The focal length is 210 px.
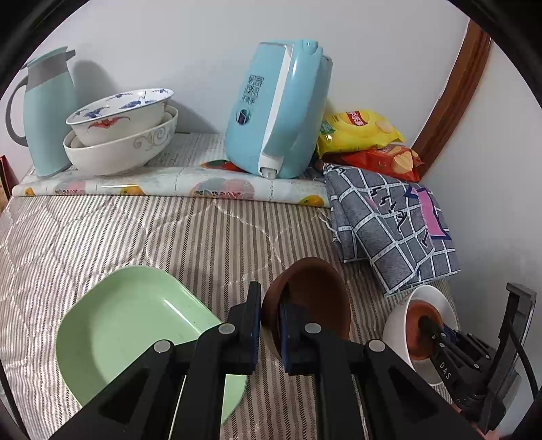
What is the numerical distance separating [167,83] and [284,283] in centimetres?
40.0

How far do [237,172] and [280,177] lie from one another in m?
0.062

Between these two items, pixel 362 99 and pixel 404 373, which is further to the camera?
pixel 362 99

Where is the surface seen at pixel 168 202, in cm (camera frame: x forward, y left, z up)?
(24.7, 12.9, 4.2)

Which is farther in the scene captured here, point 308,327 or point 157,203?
point 157,203

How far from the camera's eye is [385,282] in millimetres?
202

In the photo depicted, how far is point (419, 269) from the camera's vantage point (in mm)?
267

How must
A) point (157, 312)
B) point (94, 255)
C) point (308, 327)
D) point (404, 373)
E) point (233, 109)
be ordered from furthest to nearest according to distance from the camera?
point (233, 109) → point (94, 255) → point (157, 312) → point (308, 327) → point (404, 373)

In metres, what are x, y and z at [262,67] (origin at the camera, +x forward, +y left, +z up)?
(0.201, 0.007, 0.212)

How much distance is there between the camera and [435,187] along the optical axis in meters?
0.422

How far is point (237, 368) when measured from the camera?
0.062 metres

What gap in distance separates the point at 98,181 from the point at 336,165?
342 millimetres

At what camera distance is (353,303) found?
0.223m

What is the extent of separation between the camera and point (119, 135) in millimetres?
189

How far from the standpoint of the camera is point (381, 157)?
30.5cm

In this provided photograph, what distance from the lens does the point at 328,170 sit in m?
0.264

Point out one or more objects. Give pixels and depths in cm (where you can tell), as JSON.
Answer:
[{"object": "blue kettle", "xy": [278, 115], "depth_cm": 18.1}, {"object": "dark brown bowl", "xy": [315, 298], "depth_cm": 13.0}, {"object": "green square plate", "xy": [136, 335], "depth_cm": 13.5}, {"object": "teal thermos jug", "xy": [47, 112]}]

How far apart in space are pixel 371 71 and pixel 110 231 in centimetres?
53.5
